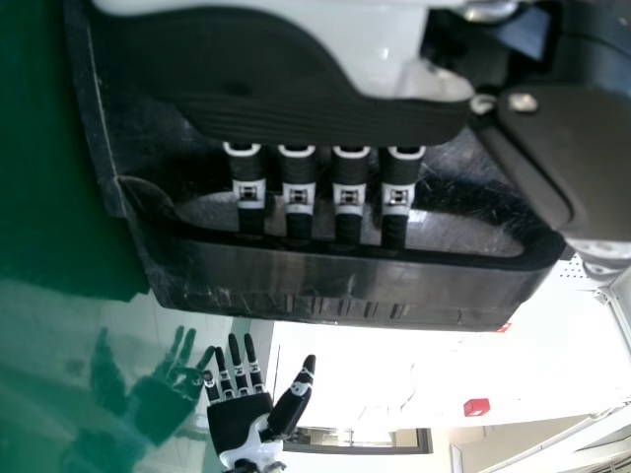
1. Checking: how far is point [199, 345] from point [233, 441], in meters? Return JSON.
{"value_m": 0.111}
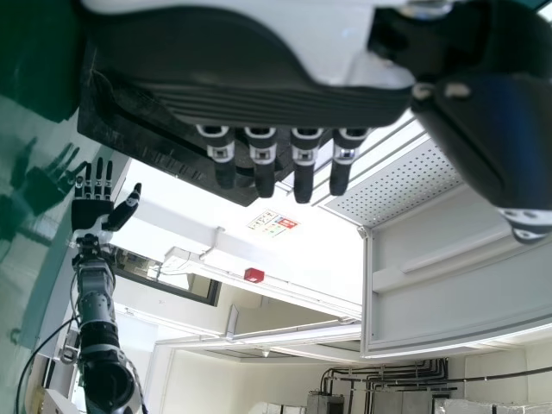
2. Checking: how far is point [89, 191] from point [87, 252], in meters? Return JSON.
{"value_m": 0.138}
